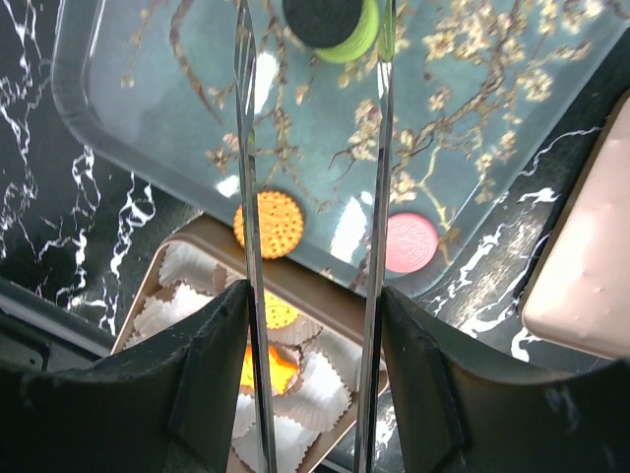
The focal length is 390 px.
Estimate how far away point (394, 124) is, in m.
0.252
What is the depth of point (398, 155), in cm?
25.9
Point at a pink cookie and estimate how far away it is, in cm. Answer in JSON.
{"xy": [409, 243], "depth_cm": 27.4}
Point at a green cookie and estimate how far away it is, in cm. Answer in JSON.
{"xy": [361, 40], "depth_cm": 23.0}
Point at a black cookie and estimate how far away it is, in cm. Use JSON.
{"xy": [324, 19], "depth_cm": 21.6}
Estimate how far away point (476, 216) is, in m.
0.256
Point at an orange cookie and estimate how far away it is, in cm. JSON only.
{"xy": [268, 224], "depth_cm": 26.8}
